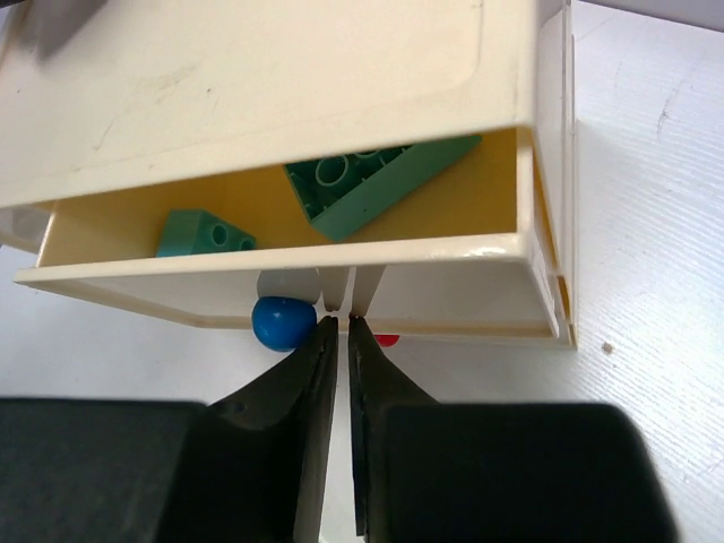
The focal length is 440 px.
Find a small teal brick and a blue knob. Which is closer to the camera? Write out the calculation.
Small teal brick: at (192, 231), depth ≈ 18.2 cm
Blue knob: at (283, 321), depth ≈ 14.2 cm
Compare the depths: 14.2 < 18.2
Closer: blue knob
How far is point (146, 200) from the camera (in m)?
0.193
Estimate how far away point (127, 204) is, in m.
0.186
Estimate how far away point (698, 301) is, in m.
0.252
